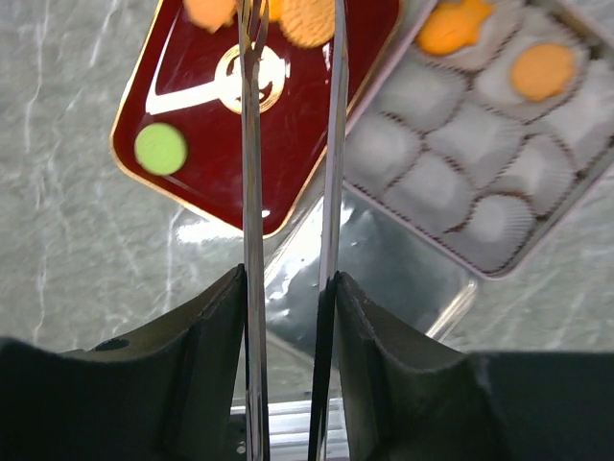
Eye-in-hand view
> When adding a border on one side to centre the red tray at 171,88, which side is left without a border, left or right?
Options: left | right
right
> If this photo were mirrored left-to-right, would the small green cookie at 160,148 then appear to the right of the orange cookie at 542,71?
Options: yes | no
yes
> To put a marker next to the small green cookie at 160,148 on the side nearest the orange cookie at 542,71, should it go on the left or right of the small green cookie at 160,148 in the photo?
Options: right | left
right
